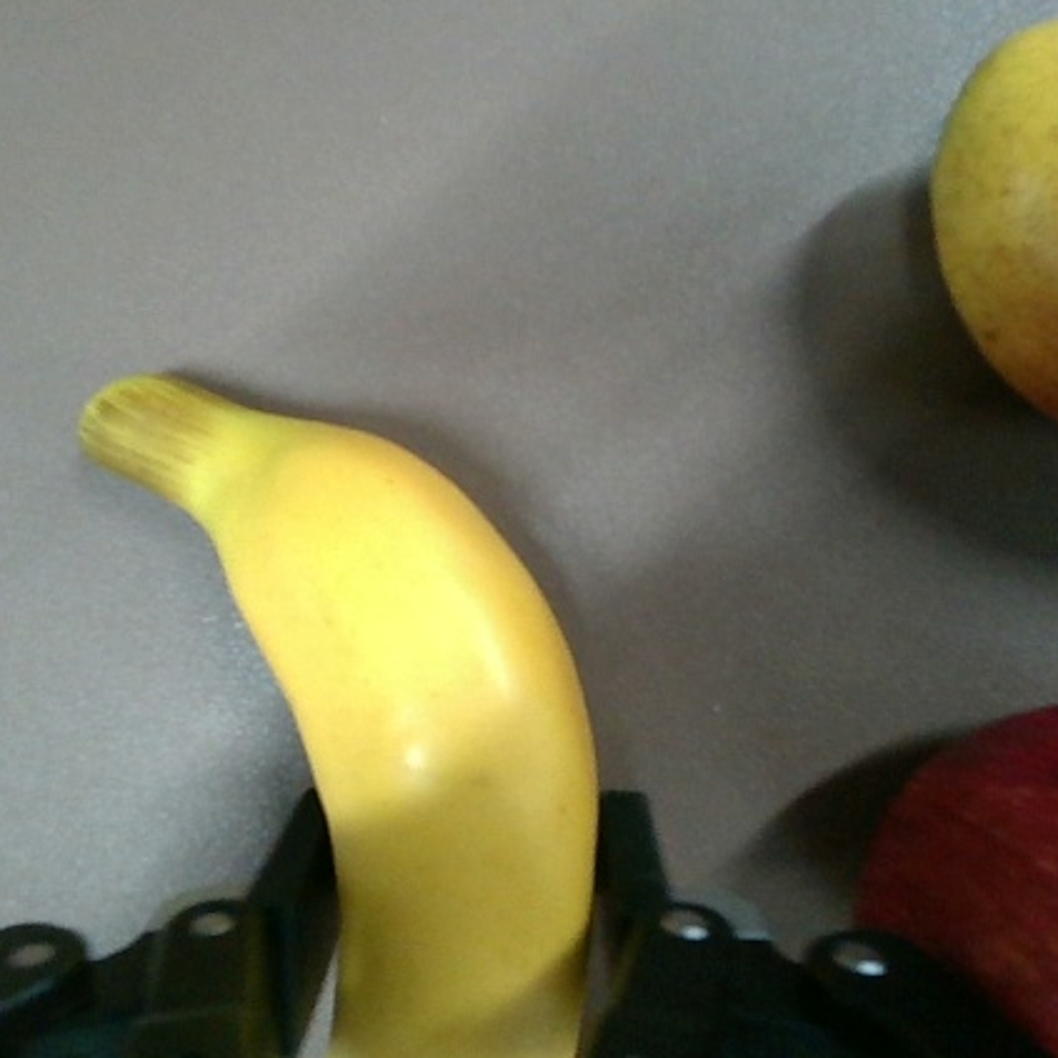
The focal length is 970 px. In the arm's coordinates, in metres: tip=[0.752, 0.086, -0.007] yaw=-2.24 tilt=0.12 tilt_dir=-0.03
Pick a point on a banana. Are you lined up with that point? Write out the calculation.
Banana: at (411, 639)
Where the gripper would land: (472, 877)
Error right in the image ≈ -0.001 m
Error up in the image ≈ 0.045 m
Image right, in the arm's axes = (cos(yaw), sin(yaw)) = (cos(-2.24), sin(-2.24)) = (-0.620, -0.784)
Image up, in the arm's axes = (-sin(yaw), cos(yaw)) = (0.784, -0.620)
Move = error right × image right + error up × image up = -0.001 × (-0.620, -0.784) + 0.045 × (0.784, -0.620) = (0.036, -0.027) m
Target = tip + move = (0.752, 0.086) + (0.036, -0.027) = (0.788, 0.059) m
Distance to move = √(0.036² + (-0.027)²) = 0.045 m
Lined up (within 0.02 m)? 0.045 ≥ 0.02, so no
